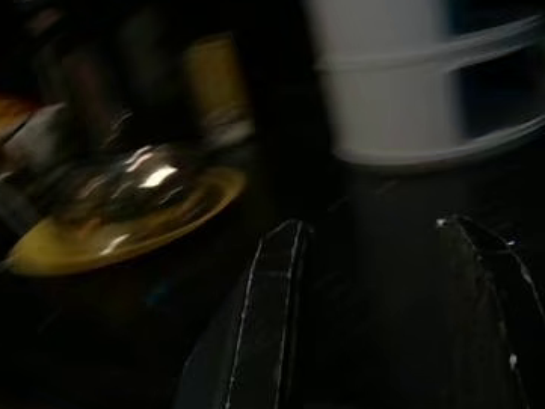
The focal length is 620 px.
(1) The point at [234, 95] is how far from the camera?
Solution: 84.1 centimeters.
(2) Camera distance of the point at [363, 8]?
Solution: 52.7 centimeters.
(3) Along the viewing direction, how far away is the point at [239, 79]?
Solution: 84.1 centimeters.
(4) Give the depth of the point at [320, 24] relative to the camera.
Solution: 57.5 centimeters.
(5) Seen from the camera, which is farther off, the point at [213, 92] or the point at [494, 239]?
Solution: The point at [213, 92].
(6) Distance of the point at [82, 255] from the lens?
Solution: 53.7 centimeters.
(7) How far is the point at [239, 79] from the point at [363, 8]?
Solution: 33.8 centimeters.
